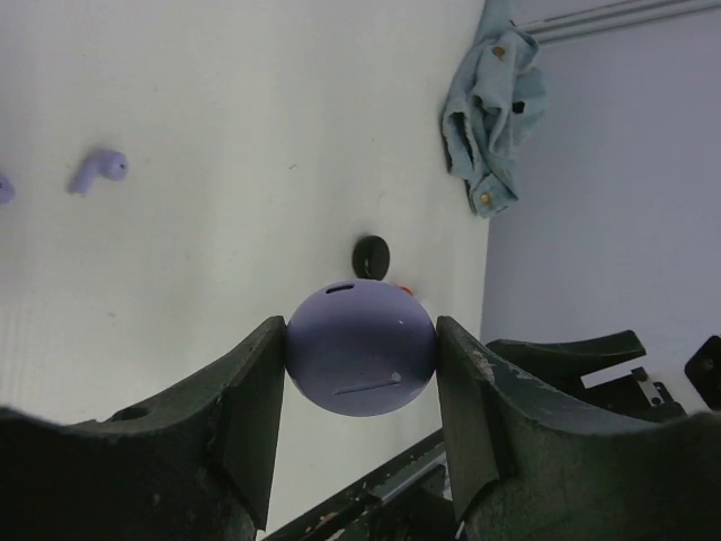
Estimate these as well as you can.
### Is it the spot at (x=210, y=17) or the spot at (x=314, y=88) that's closer to the camera?
The nearer one is the spot at (x=210, y=17).

### Is it the spot at (x=207, y=58) or the spot at (x=358, y=387) that's closer to the camera?
The nearer one is the spot at (x=358, y=387).

### Is it the spot at (x=237, y=85) or the spot at (x=69, y=302) that's closer to the camera?
The nearer one is the spot at (x=69, y=302).

